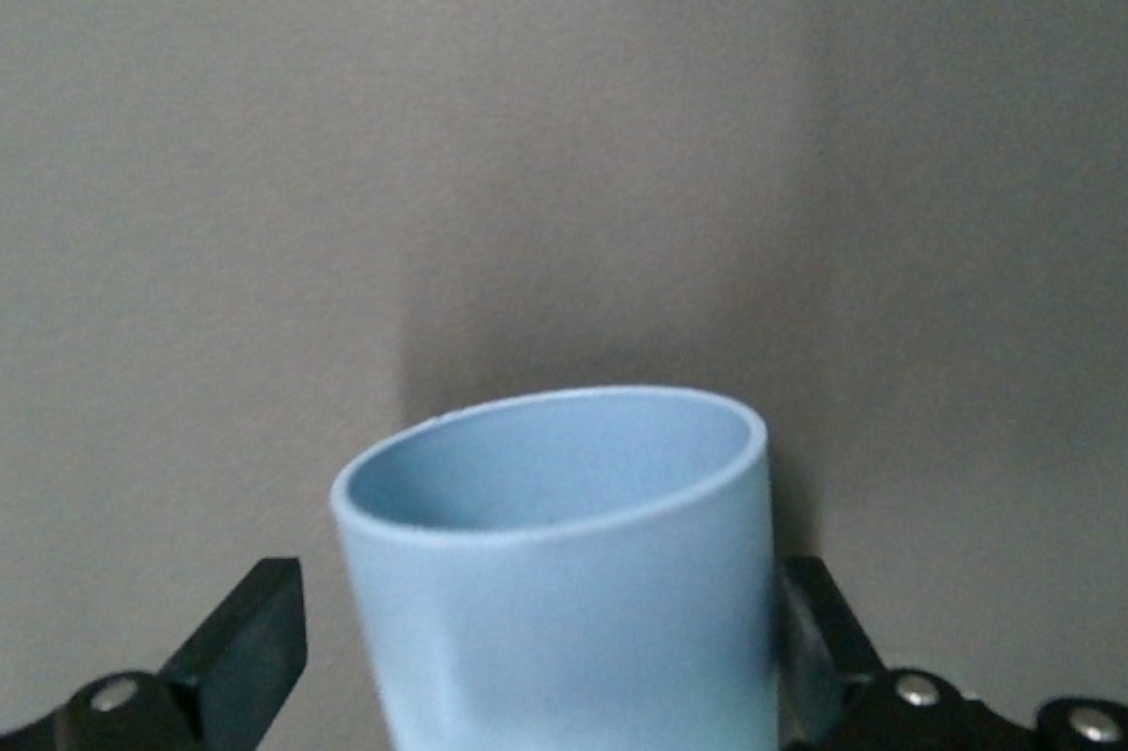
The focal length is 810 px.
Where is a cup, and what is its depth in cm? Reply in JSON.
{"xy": [561, 549], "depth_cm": 12.1}
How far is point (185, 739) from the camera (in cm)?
9.1
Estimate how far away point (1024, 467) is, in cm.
17.5
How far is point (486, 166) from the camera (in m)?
0.182
